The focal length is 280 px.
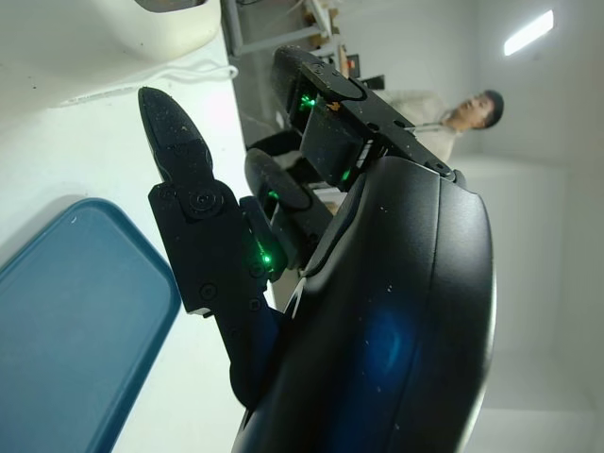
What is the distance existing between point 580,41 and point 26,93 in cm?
377.9

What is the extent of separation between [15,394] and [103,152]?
0.196m

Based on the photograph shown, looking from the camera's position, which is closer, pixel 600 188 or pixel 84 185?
pixel 84 185

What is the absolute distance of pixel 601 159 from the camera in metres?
2.457

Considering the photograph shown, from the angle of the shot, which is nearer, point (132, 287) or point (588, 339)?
point (132, 287)

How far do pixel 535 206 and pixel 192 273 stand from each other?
13.191 ft

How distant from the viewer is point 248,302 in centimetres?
7.0

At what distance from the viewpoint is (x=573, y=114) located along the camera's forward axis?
259.8cm

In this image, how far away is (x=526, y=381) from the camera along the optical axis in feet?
11.217

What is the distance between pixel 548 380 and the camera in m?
3.331

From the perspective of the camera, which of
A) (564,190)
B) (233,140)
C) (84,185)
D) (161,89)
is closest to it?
(84,185)

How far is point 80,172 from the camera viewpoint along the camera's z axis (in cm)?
24.0

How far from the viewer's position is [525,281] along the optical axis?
10.945 feet

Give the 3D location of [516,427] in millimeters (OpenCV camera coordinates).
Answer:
(2669, 2447, 3255)

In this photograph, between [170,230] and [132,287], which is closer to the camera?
[170,230]

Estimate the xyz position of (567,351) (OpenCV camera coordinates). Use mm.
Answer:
(3271, 1539, 3252)

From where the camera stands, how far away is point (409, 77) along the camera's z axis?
11.532 feet

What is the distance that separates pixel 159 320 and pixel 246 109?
7.826 ft

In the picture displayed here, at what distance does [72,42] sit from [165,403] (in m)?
0.349

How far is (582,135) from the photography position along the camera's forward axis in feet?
8.410

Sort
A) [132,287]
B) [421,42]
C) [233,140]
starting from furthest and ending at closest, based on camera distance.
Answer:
[421,42]
[233,140]
[132,287]

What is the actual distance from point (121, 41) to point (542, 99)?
3963 millimetres

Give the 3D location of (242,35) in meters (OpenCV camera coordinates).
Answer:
(-0.406, -1.525, 2.313)
